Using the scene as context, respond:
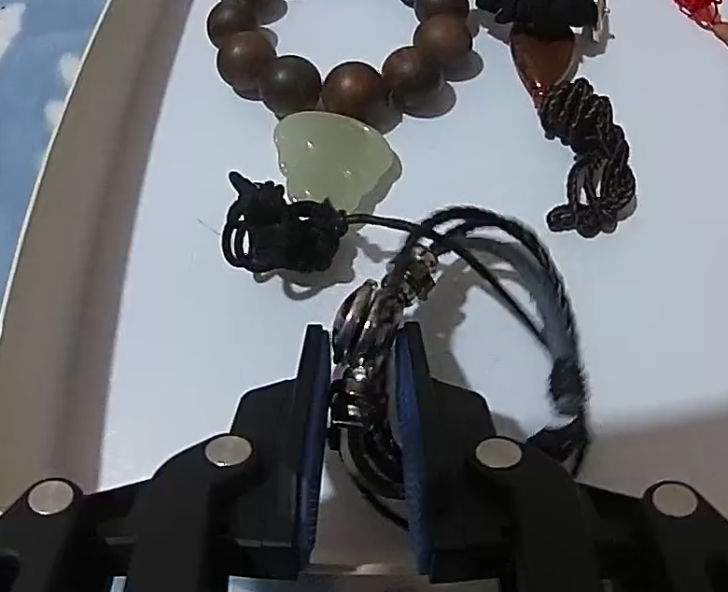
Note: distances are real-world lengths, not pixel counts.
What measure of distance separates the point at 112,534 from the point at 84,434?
0.242ft

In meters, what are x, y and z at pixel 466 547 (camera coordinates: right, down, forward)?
(0.013, 0.034, 0.070)

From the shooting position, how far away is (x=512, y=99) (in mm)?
181

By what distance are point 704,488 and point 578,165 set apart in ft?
0.334

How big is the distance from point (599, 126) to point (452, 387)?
10.6 cm

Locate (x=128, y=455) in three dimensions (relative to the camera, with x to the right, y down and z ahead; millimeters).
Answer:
(-60, 43, 137)

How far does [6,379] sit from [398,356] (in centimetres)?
8.7

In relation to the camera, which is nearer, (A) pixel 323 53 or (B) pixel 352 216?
(B) pixel 352 216

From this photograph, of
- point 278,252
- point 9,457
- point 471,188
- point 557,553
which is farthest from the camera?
point 471,188

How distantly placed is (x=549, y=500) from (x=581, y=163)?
118mm

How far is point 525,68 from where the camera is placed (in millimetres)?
177

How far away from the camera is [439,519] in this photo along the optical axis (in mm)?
74

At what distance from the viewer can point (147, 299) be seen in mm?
153

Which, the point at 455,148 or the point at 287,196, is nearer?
the point at 287,196

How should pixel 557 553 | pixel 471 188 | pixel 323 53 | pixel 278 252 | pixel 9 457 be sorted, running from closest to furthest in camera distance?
pixel 557 553 → pixel 9 457 → pixel 278 252 → pixel 471 188 → pixel 323 53

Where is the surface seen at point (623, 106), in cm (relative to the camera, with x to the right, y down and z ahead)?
(9.2, -6.4, 18.1)

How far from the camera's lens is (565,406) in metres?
0.140

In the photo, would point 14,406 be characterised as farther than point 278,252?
No

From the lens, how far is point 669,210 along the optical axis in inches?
6.47

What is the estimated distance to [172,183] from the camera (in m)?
0.168

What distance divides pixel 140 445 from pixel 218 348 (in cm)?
3.4

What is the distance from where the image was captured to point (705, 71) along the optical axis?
0.620 ft

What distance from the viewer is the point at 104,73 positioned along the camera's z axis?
0.506 feet
